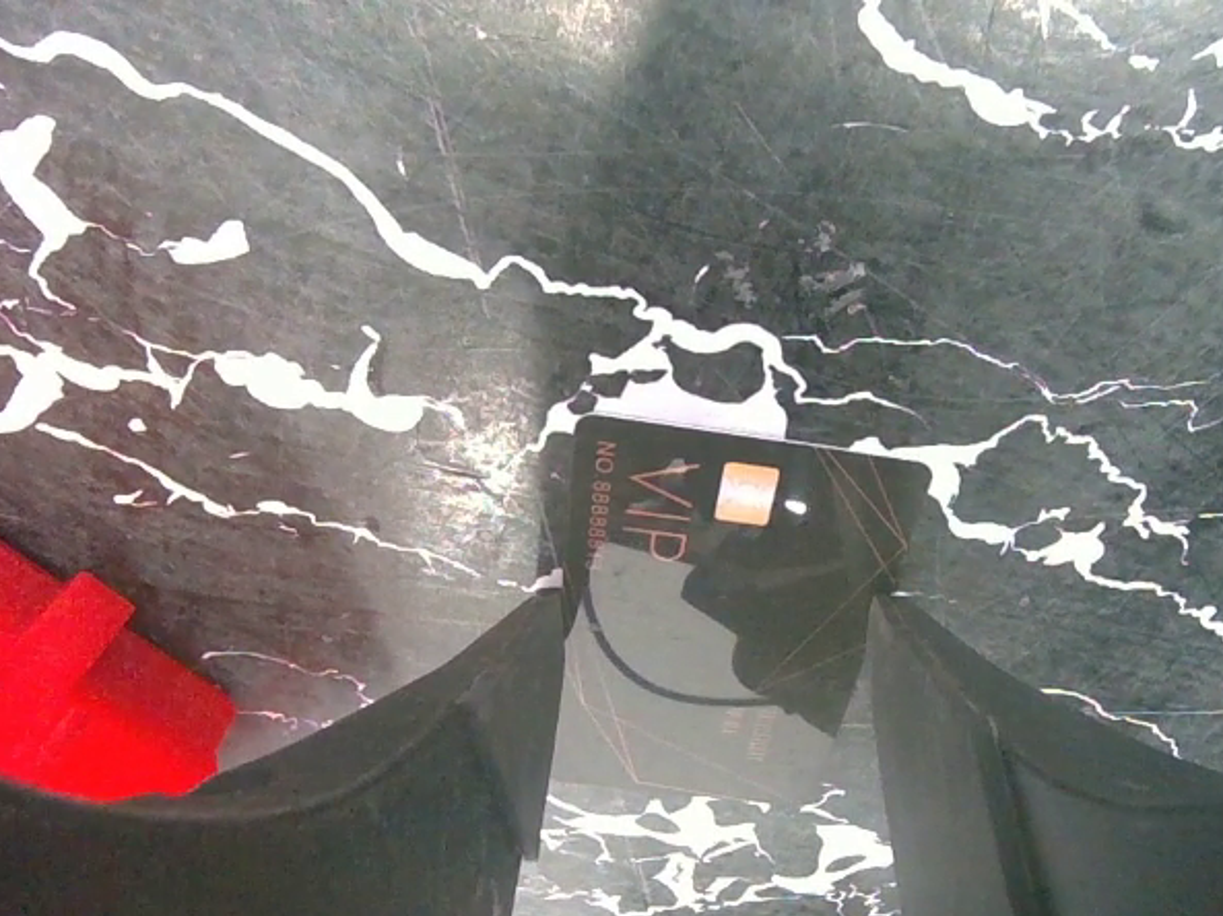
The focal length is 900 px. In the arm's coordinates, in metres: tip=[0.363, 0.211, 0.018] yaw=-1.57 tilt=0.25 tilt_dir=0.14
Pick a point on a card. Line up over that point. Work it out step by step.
Card: at (733, 551)
Going straight down, the gripper lands at: (720, 608)
Offset right in the picture ≈ 0.002 m
Offset up in the picture ≈ 0.012 m
Picture right, in the arm's axes = (cos(yaw), sin(yaw)) = (cos(-1.57), sin(-1.57)) = (0.001, -1.000)
Picture up, in the arm's axes = (-sin(yaw), cos(yaw)) = (1.000, 0.001)
Move = offset right * picture right + offset up * picture up = 0.002 * (0.001, -1.000) + 0.012 * (1.000, 0.001) = (0.012, -0.002) m
Goal = tip + move = (0.363, 0.211) + (0.012, -0.002) = (0.375, 0.209) m
Distance to move = sqrt(0.012^2 + (-0.002)^2) = 0.012 m
Already lined up (within 0.02 m)? 0.012 < 0.02, so yes
